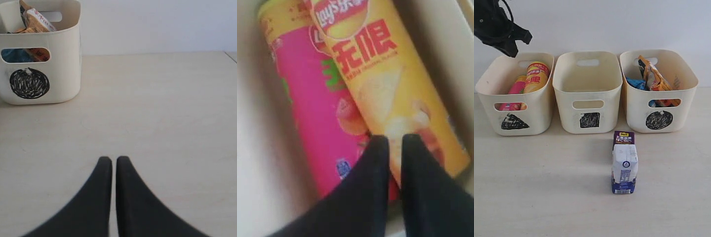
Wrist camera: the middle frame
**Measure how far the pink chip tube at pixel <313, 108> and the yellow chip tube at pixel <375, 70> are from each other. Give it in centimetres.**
6.3

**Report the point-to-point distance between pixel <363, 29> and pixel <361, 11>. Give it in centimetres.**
1.5

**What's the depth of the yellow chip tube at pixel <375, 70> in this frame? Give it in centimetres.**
25.7

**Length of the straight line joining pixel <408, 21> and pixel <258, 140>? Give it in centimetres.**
15.7

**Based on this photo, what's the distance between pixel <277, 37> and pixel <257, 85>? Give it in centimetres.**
4.6

